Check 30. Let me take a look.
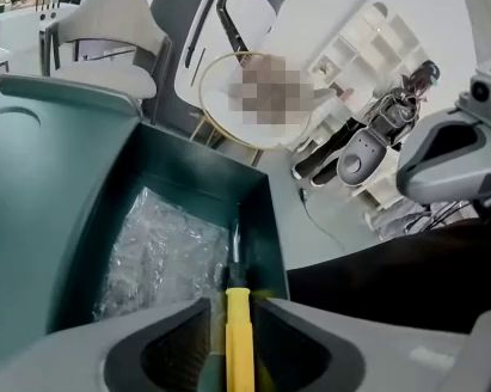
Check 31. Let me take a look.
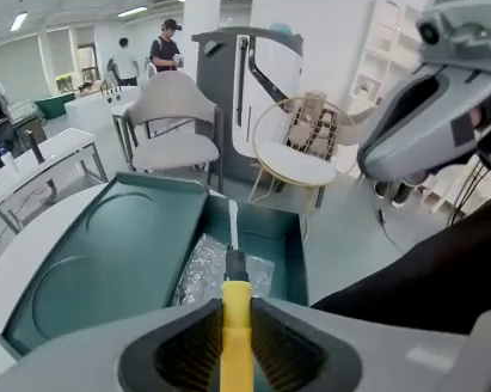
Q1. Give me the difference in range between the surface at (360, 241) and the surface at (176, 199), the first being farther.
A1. about 103.3 cm

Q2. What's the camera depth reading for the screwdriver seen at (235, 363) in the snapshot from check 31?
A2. about 8.6 cm

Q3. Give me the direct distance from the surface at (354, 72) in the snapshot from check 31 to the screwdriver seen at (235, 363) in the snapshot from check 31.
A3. about 244.0 cm

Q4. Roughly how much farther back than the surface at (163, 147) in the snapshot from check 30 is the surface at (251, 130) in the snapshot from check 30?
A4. about 66.4 cm

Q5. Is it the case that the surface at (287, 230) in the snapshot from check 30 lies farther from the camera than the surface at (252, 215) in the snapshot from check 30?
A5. yes

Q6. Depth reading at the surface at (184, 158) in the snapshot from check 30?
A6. about 17.1 cm

